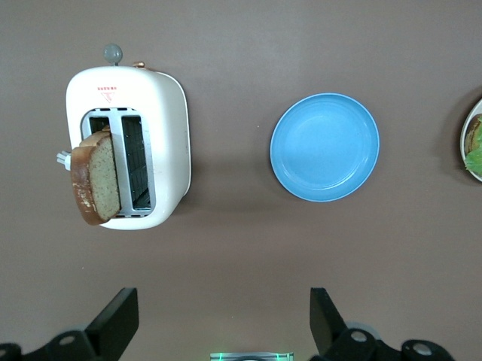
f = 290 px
To nudge the bread slice seen at (93, 163) with the gripper, which way should the gripper head, left or right, from the camera's view?
Left

If this picture were projected onto a translucent screen, which side would the bread slice seen at (93, 163) be on for someone watching from behind it: right or left?
Right

